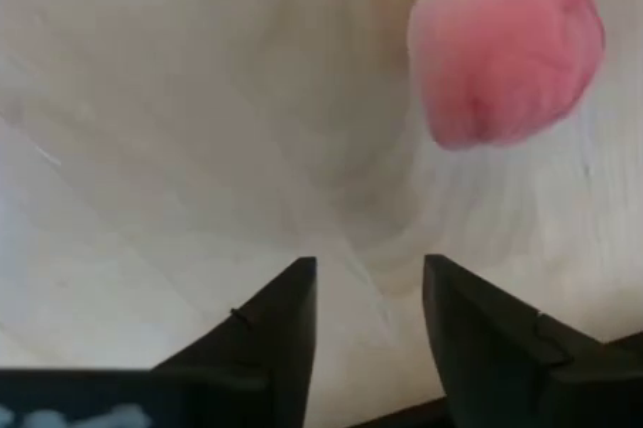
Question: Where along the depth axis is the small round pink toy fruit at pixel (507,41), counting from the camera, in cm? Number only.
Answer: 6.8

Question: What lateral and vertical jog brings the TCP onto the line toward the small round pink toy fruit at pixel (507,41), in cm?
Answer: 1.7 right; 5.3 up

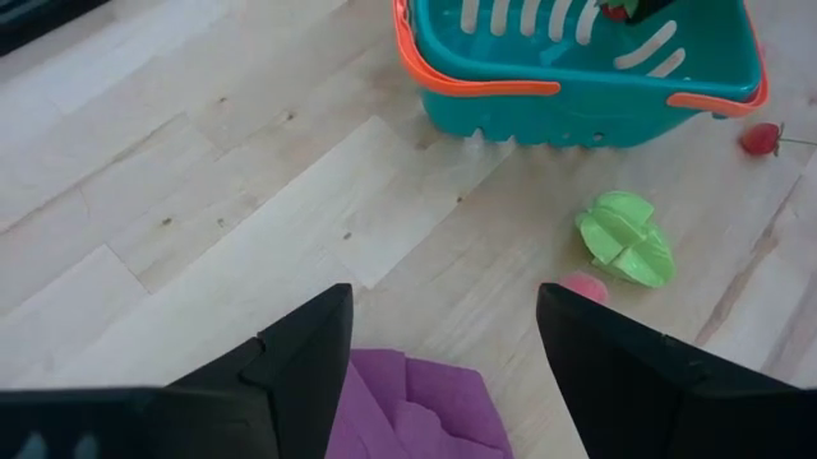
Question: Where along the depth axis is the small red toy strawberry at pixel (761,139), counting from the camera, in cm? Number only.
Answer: 34.0

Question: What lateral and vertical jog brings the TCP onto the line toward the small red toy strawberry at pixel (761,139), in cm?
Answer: 28.0 right; 1.3 up

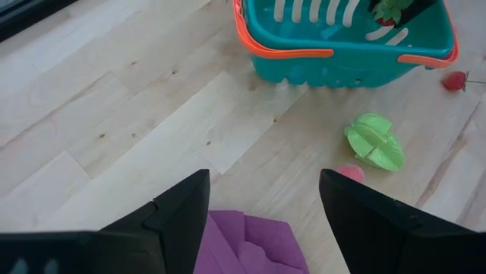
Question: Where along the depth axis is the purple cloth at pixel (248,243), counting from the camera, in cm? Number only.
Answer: 19.4

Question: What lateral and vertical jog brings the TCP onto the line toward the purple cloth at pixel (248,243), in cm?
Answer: 0.7 left; 8.9 down

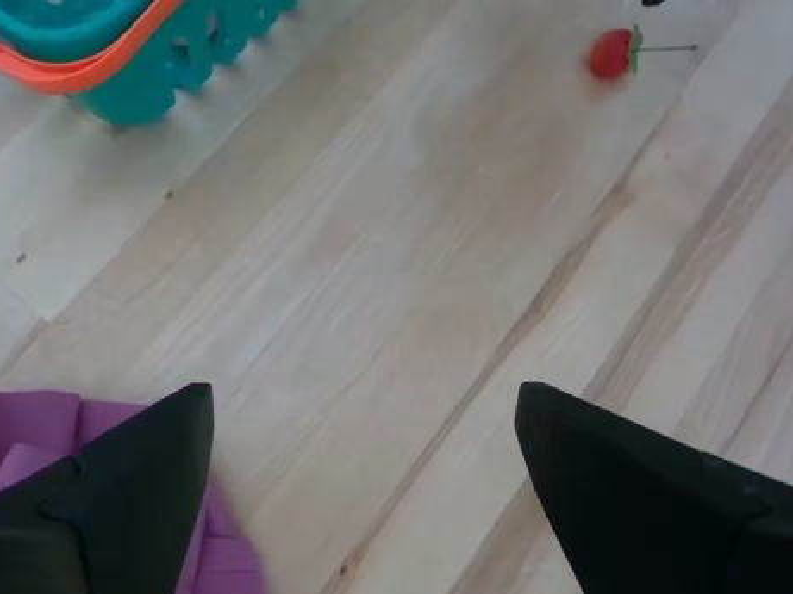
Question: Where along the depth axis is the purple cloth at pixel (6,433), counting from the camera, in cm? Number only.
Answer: 22.6

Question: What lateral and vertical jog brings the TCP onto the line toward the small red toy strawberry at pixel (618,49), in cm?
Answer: 16.1 right; 9.1 up

